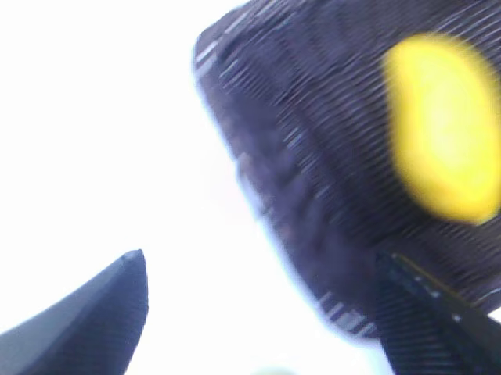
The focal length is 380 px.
### Which way must you shift to be aligned with the mango at pixel <443, 126>: left or right?
Right.

### In the approach direction, what's the distance between the fingertips and the mango at pixel <443, 126>? In inches, please. A rough figure will do. Spell it out.
Five inches.

